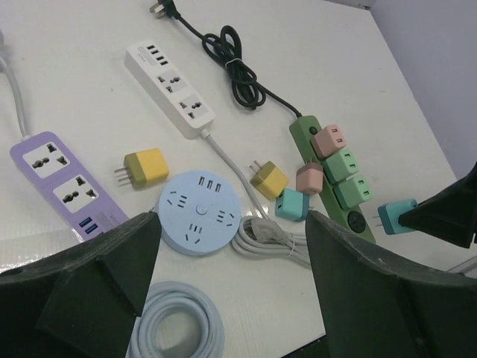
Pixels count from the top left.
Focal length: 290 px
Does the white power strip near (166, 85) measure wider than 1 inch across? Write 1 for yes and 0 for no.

1

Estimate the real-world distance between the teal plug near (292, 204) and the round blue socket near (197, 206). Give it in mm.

~146 millimeters.

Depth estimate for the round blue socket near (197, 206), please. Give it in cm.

~36.7 centimeters.

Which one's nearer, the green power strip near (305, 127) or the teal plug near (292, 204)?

The teal plug.

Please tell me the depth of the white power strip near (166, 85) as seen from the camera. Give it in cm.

~41.4 centimeters.

